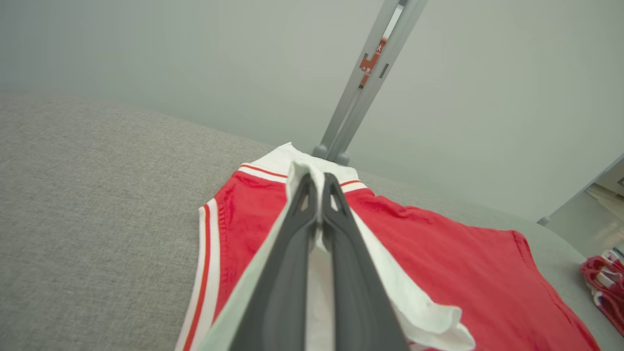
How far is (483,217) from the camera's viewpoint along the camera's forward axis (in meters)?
0.419

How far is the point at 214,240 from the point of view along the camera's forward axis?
184 mm

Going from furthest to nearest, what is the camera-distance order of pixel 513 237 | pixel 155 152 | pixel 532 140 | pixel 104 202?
pixel 532 140 > pixel 513 237 > pixel 155 152 > pixel 104 202

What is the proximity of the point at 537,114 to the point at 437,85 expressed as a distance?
340 millimetres

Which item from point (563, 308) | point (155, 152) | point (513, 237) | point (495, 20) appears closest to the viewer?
point (155, 152)

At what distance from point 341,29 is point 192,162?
0.442 m

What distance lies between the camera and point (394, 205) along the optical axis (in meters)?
0.290

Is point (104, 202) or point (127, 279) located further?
point (104, 202)

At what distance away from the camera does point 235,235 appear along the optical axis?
0.622 ft

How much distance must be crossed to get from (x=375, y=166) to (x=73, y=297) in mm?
691

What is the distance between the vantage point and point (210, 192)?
22.5 centimetres

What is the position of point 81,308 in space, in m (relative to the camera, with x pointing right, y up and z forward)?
(-0.130, -0.080, 0.125)

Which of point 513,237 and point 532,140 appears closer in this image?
point 513,237

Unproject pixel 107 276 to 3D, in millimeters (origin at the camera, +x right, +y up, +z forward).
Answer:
(-128, -68, 142)

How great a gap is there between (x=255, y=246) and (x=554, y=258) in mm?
510

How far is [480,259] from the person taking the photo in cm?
28.9

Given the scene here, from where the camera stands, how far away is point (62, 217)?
0.159m

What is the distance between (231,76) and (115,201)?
0.450m

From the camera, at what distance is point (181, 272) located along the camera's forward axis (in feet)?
0.524

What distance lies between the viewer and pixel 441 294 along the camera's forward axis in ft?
0.721

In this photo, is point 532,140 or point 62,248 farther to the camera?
point 532,140

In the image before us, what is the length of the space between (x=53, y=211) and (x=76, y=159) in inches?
2.42

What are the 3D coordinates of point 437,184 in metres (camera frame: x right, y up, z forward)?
(0.416, -0.059, 0.786)
